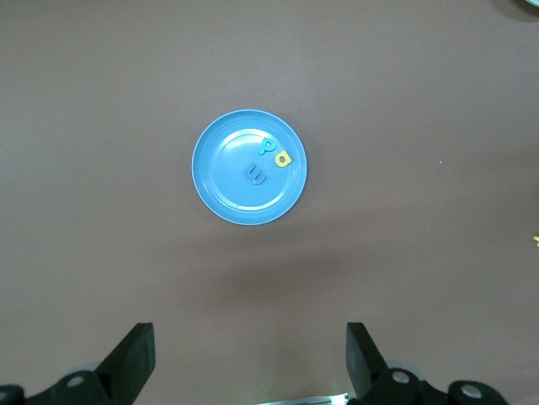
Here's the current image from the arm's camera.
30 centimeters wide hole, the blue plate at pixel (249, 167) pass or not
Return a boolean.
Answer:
true
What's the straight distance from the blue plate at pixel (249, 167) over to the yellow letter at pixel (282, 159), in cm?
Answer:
5.9 centimeters
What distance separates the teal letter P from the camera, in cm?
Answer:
56.9 centimeters from the camera.
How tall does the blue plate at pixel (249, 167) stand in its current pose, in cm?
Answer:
It stands 2.0 centimeters high.
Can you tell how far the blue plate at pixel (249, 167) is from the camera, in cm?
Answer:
57.7 centimeters or so.
